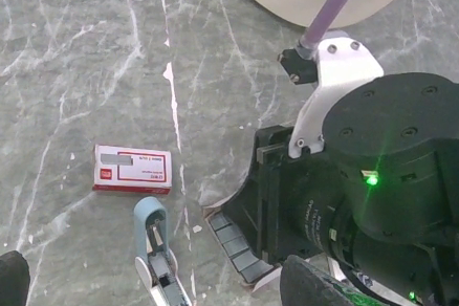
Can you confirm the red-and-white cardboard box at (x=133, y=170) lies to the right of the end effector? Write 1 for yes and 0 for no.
0

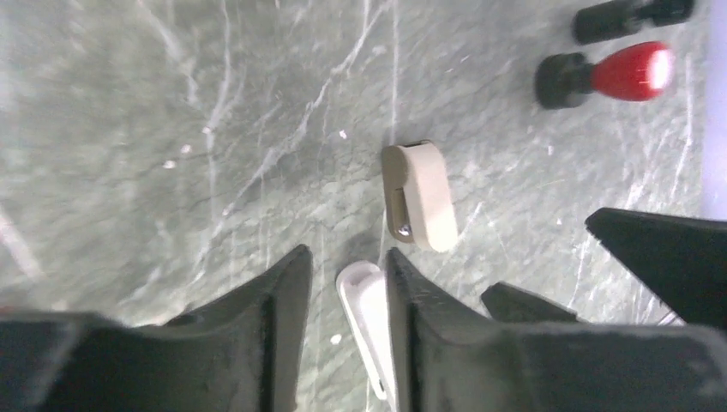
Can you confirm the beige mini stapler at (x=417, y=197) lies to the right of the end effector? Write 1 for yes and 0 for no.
1

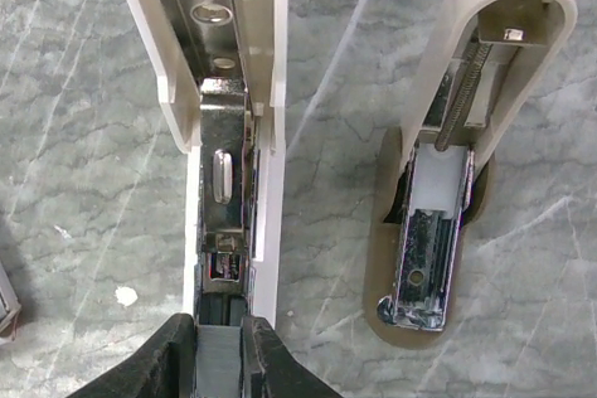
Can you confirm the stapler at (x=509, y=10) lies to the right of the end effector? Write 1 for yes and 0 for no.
1

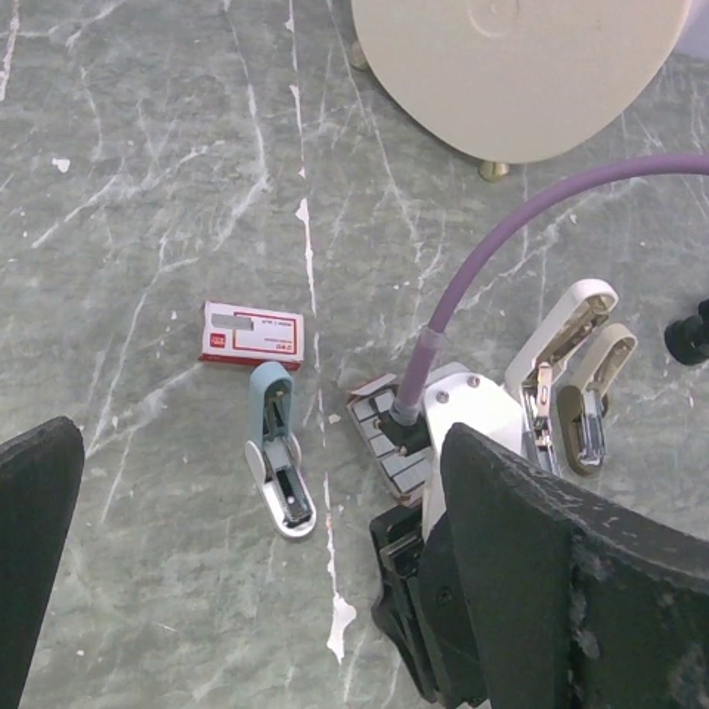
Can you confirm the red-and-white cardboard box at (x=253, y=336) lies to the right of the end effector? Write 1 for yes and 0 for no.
0

